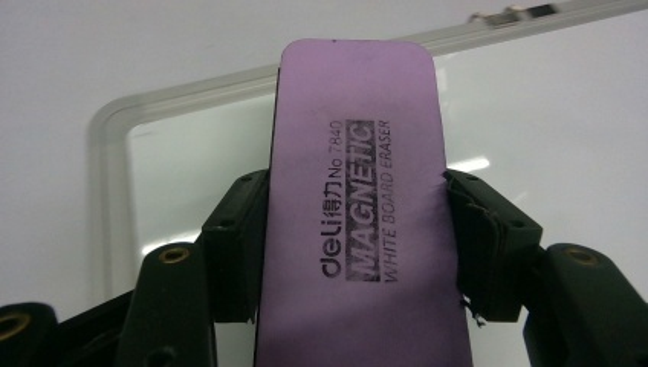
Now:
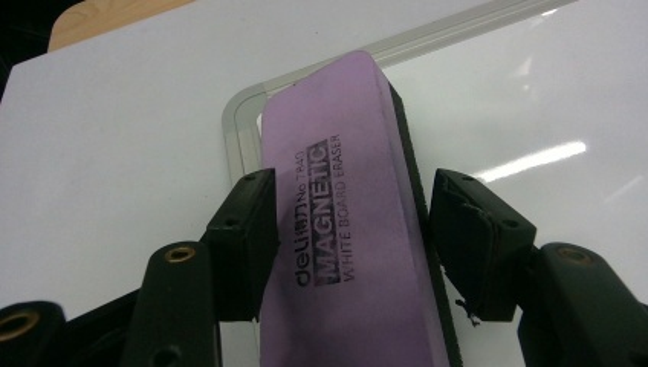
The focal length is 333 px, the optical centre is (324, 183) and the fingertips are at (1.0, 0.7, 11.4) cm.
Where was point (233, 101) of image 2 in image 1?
[103, 111]
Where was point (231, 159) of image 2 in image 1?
[92, 177]
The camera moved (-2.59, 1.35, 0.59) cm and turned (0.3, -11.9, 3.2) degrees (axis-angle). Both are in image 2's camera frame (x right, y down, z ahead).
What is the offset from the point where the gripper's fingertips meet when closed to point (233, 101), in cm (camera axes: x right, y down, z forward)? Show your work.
Same point in image 1: (103, 111)
Lens distortion: small
Without the rotation = (103, 111) rotated by (-0.3, 11.9, -3.2) degrees = (189, 130)
Shift in x = 189 − 233 = -44 px
Pixels from centre = 189 − 324 = -135 px
Depth = (focal length × move right − pixels from centre × move ahead) / shift = (333 × (-2.59) − (-135) × 0.59) / (-44) = (-862.47 − (-79.65)) / (-44) = -782.82 / (-44) = 17.8 cm
Right of the camera = (x − centre x) × depth / focal length = (233 − 324) × 17.8 / 333 = -4.9 cm
Down from the camera = (y − centre y) × depth / focal length = (101 − 183) × 17.8 / 333 = -4.4 cm
From the fingertips = (right, down, depth) − fingertips = (-4.9, -4.4, 17.8) − (1.0, 0.7, 11.4) = (-5.9, -5.1, 6.4) cm
Between the fingers? no
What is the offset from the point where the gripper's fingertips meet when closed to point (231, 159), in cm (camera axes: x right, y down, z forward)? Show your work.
Same point in image 1: (92, 177)
Lens distortion: small
Without the rotation = (92, 177) rotated by (-0.3, 11.9, -3.2) degrees = (183, 189)
Shift in x = 183 − 231 = -48 px
Pixels from centre = 183 − 324 = -141 px
Depth = (focal length × move right − pixels from centre × move ahead) / shift = (333 × (-2.59) − (-141) × 0.59) / (-48) = (-862.47 − (-83.19)) / (-48) = -779.28 / (-48) = 16.2 cm
Right of the camera = (x − centre x) × depth / focal length = (231 − 324) × 16.2 / 333 = -4.5 cm
Down from the camera = (y − centre y) × depth / focal length = (159 − 183) × 16.2 / 333 = -1.2 cm
From the fingertips = (right, down, depth) − fingertips = (-4.5, -1.2, 16.2) − (1.0, 0.7, 11.4) = (-5.5, -1.9, 4.8) cm
Between the fingers? no
